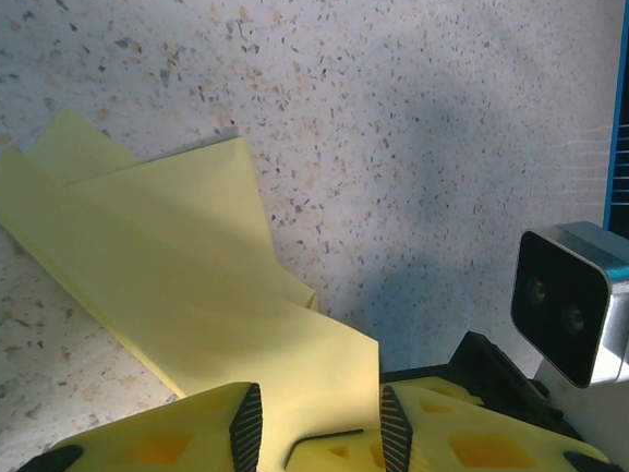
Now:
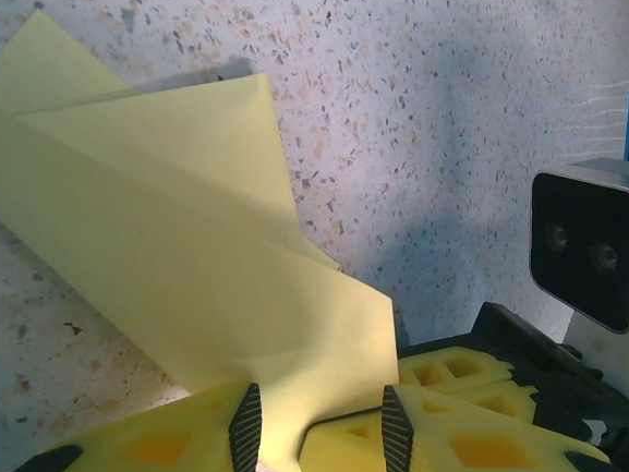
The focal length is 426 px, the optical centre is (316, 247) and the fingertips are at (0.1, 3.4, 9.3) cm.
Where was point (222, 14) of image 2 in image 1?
[237, 72]
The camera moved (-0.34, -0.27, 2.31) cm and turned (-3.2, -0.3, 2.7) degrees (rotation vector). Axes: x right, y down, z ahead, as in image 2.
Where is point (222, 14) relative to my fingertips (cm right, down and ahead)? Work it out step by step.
Match in image 1: (237, 72)
Lens distortion: small
Corrected for the turn = (237, 72) rotated by (3.2, 0.3, -2.7) degrees = (228, 48)
Disparity in y = 48 - 14 = 34 px
Pixels from centre = 48 - 247 = -199 px
Depth = (focal length · move down - pixels from centre · move ahead) / disparity = (426 · (-0.27) - (-199) · 2.31) / 34 = (-115.02 - (-459.69)) / 34 = 344.67 / 34 = 10.1 cm
Right of the camera = (x - centre x) · depth / focal length = (222 - 316) · 10.1 / 426 = -2.2 cm
Down from the camera = (y - centre y) · depth / focal length = (14 - 247) · 10.1 / 426 = -5.5 cm
Offset = (right, down, depth) - fingertips = (-2.2, -5.5, 10.1) - (0.1, 3.4, 9.3) = (-2.3, -8.9, 0.8) cm
Between the fingers? no
